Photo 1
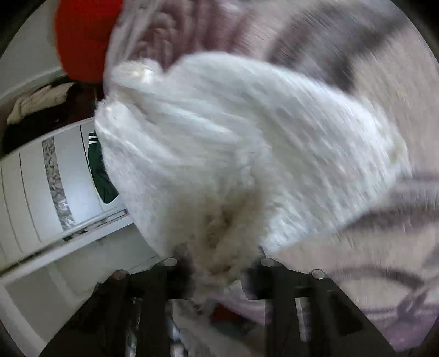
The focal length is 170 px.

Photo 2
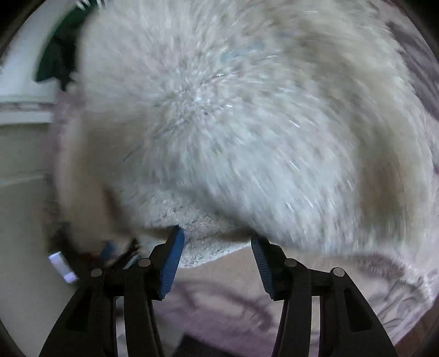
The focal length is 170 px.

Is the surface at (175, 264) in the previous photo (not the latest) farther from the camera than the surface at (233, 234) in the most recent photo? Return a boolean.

false

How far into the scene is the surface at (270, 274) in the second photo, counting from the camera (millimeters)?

about 69mm

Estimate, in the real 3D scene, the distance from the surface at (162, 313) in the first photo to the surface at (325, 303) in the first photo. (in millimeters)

about 64mm

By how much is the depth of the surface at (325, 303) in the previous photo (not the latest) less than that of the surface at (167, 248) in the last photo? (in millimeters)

40mm

